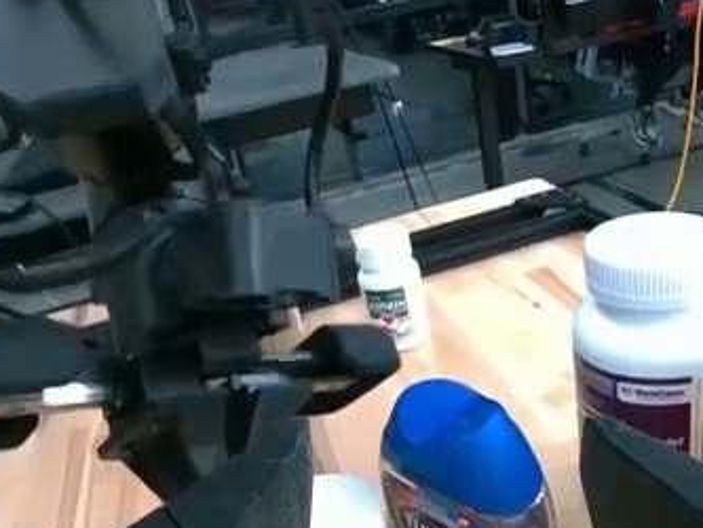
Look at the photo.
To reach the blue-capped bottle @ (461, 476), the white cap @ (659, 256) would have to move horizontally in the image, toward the left.
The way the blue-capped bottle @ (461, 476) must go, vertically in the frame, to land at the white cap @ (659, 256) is up.
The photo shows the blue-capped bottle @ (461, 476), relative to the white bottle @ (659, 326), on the left.
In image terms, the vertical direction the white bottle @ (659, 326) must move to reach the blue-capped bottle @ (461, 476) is down.
